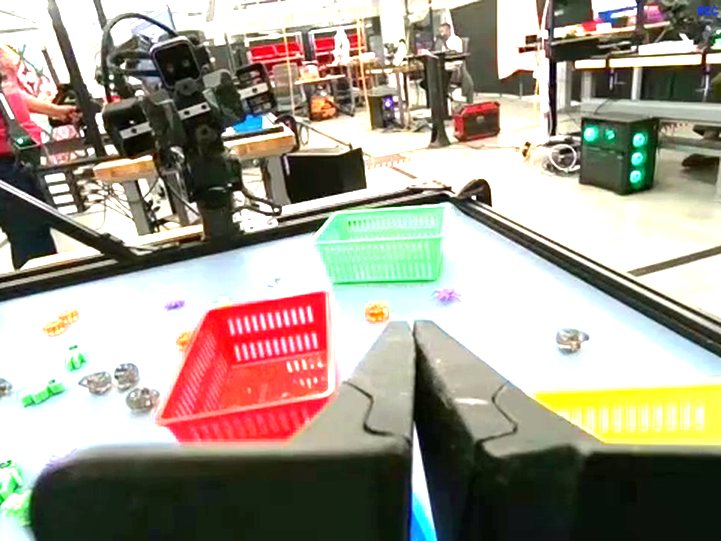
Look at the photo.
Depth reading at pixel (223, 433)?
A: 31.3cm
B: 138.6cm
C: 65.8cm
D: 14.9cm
A: 31.3cm
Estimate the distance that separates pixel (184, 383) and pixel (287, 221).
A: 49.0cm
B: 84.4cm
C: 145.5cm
A: 49.0cm
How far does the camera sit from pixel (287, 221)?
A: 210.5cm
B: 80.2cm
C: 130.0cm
B: 80.2cm
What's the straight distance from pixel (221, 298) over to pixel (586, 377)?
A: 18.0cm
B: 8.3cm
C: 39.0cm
C: 39.0cm
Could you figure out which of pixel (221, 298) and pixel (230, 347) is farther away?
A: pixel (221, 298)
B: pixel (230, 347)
A: pixel (221, 298)
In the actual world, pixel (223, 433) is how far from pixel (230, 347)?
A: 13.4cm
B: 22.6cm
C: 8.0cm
A: 13.4cm
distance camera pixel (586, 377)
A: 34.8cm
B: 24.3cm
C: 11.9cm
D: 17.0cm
A: 34.8cm
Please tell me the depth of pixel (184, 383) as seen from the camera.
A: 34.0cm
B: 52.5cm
A: 34.0cm
